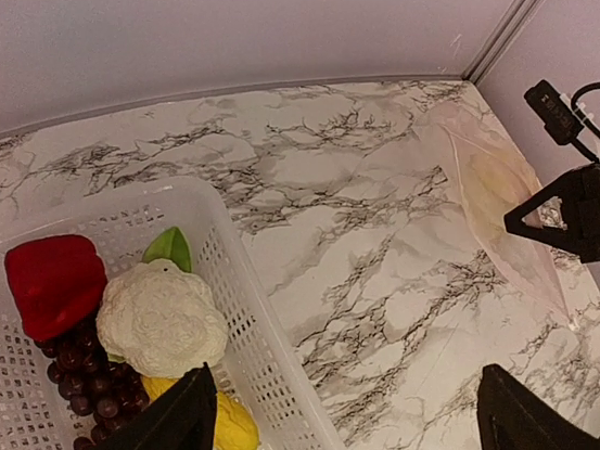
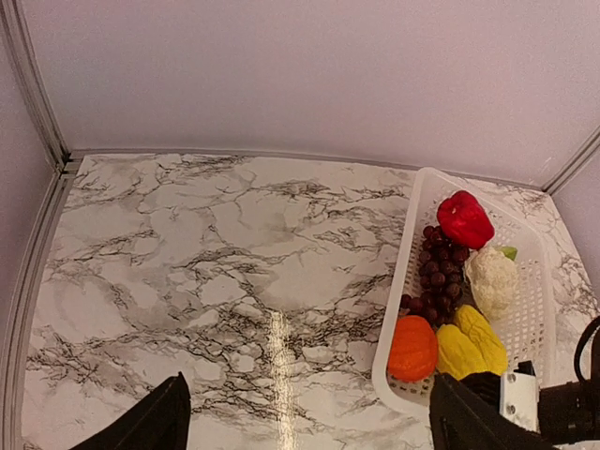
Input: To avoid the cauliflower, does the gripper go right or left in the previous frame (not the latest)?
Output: right
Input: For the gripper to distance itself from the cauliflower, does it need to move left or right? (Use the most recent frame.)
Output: left
